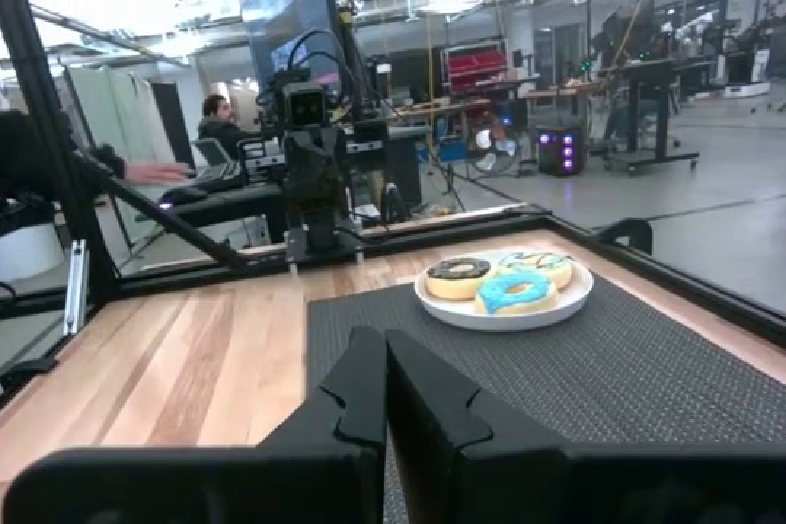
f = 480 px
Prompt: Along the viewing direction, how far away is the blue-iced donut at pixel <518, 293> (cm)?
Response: around 48.1 cm

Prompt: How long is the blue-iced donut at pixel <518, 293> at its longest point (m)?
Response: around 0.080 m

